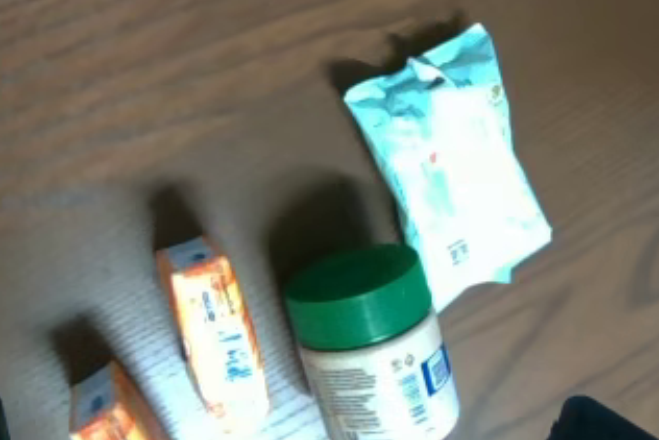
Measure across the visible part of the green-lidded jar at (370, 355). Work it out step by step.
Actual span ≈ 6.2 cm
Edge pixels: (306, 374), (438, 336)
Span in pixels = √((438 − 306)² + (374 − 336)²) = 137 px
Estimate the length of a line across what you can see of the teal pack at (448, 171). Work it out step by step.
Actual span ≈ 6.6 cm
Edge pixels: (395, 195), (512, 145)
Span in pixels = √((512 − 395)² + (195 − 145)²) = 127 px
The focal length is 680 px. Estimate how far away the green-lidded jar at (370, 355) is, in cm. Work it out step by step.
Distance = focal length × actual span ÷ span in pixels = 680 × 6.2 ÷ 137 = 30.8 cm
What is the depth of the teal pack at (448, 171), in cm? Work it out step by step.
Distance = focal length × actual span ÷ span in pixels = 680 × 6.6 ÷ 127 = 35.3 cm
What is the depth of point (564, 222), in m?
0.392
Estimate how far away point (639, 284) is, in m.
0.413
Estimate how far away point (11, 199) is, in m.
0.302
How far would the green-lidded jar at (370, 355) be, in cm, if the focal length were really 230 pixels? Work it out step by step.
Distance = focal length × actual span ÷ span in pixels = 230 × 6.2 ÷ 137 = 10.4 cm
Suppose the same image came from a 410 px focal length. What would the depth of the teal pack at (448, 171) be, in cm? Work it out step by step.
Distance = focal length × actual span ÷ span in pixels = 410 × 6.6 ÷ 127 = 21.3 cm
